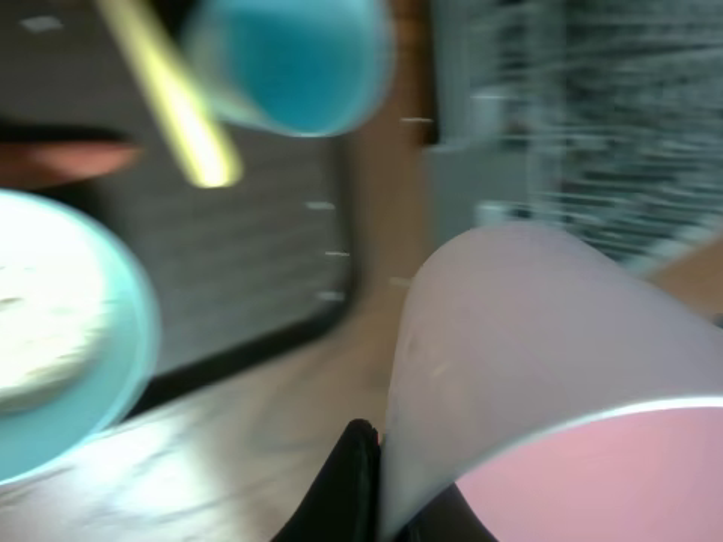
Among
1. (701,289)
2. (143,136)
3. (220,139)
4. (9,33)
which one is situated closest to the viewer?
(9,33)

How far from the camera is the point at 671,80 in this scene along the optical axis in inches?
19.06

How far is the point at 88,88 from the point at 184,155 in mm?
52

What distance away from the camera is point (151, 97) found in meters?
0.25

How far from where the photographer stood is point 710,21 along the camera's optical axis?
491mm

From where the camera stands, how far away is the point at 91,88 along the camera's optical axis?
23.2cm

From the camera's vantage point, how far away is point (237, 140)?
275mm

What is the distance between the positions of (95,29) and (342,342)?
0.23m

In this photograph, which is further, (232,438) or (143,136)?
(232,438)

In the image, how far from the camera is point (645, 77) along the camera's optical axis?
46.4 centimetres

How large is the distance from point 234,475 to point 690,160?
54.7 cm

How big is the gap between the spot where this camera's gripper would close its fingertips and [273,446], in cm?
26.0

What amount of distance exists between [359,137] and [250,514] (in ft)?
0.87

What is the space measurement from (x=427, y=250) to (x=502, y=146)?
103 mm

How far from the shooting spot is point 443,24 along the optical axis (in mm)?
305

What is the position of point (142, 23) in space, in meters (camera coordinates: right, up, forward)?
(-0.105, 0.119, 0.236)

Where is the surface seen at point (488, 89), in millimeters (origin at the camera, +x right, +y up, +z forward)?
(79, 112, 299)

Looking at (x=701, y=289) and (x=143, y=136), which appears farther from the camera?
(x=701, y=289)

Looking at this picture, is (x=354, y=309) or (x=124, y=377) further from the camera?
(x=354, y=309)

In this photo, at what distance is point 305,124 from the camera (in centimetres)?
20.8

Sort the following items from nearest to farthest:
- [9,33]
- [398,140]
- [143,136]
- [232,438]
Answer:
[9,33]
[143,136]
[232,438]
[398,140]

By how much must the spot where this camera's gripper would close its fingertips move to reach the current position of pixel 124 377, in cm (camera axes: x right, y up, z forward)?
(-11.0, -1.4, 12.9)

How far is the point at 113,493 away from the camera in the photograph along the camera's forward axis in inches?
10.94

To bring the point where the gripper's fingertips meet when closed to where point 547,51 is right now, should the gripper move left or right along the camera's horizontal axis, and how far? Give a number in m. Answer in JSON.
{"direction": "right", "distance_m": 0.099}

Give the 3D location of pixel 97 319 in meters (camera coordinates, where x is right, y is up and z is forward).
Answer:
(-0.128, -0.024, 0.241)

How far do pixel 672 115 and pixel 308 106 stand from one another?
1.497 ft

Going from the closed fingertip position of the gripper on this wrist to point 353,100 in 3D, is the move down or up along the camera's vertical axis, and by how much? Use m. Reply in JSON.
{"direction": "up", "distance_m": 0.109}
